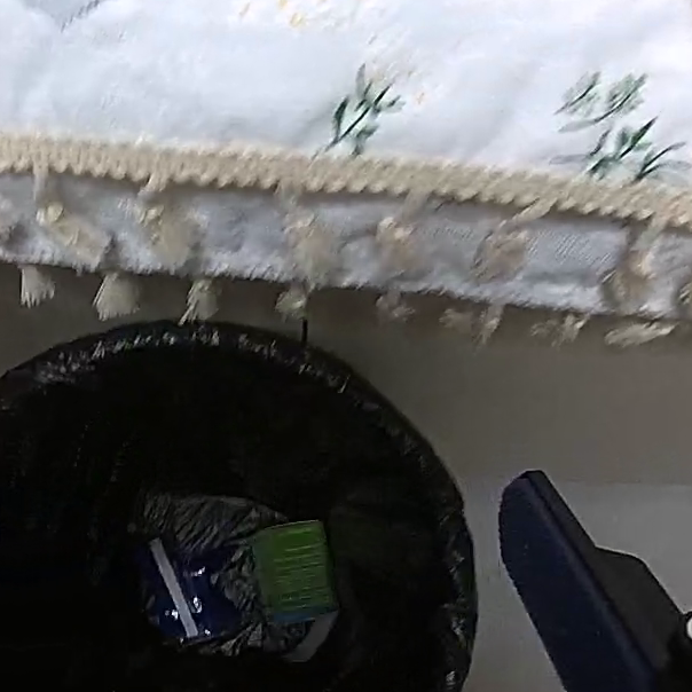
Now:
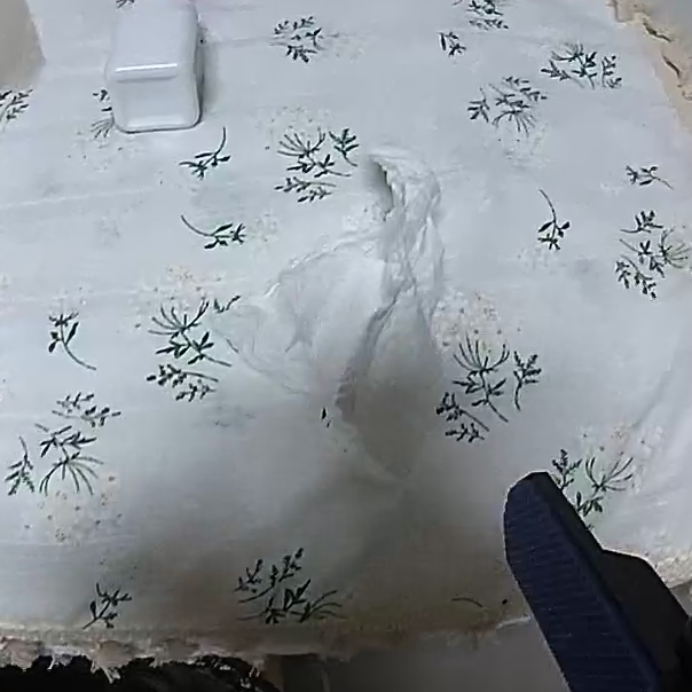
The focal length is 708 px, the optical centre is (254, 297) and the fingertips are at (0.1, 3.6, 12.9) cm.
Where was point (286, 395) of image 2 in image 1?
out of view
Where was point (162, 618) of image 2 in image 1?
[441, 144]
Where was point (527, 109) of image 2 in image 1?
out of view
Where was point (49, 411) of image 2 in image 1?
out of view
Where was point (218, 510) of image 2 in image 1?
[528, 19]
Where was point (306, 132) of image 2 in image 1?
out of view
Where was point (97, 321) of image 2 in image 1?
out of view
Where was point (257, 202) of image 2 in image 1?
out of view
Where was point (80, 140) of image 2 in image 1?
out of view
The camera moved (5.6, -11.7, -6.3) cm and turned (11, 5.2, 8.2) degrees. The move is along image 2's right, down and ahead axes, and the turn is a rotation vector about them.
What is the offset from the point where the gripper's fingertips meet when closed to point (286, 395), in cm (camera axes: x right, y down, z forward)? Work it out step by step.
In image 1: out of view, so can't triangulate
Estimated depth ≈ 25.5 cm
Right of the camera = (x − centre x) × depth ÷ focal length = (286 − 254) × 25.5 ÷ 708 = 1.2 cm
Down from the camera = (y − centre y) × depth ÷ focal length = (395 − 297) × 25.5 ÷ 708 = 3.5 cm
Offset = (right, down, depth) − fingertips = (1.2, 3.5, 25.5) − (0.1, 3.6, 12.9) = (1.1, -0.1, 12.6) cm
Between the fingers? no
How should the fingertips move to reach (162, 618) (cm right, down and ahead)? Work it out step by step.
In image 1: (441, 144)
Lens distortion: too large to triangulate
Estimated depth ≈ 21.8 cm
Right of the camera ≈ -3.1 cm
Down from the camera ≈ 10.7 cm
Offset = (right, down, depth) − fingertips = (-3.1, 10.7, 21.8) − (0.1, 3.6, 12.9) = (-3.2, 7.1, 8.9) cm
Between the fingers? no
